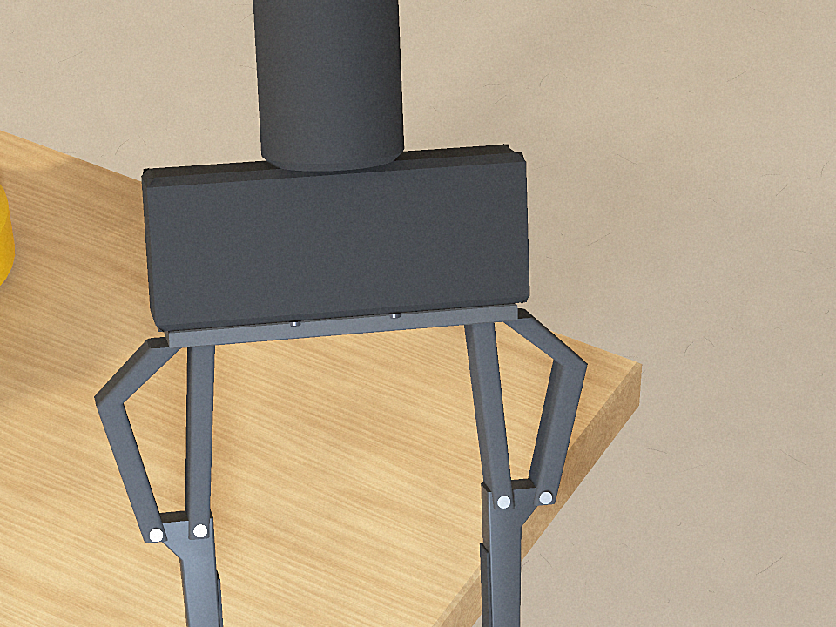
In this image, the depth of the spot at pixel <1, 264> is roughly 1116 millimeters.
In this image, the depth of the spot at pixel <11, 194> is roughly 1183 millimeters.
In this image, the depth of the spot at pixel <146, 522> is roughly 785 millimeters.
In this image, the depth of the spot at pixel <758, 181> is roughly 2544 millimeters.
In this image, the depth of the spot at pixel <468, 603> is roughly 979 millimeters.
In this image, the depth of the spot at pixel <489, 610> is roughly 818 millimeters.
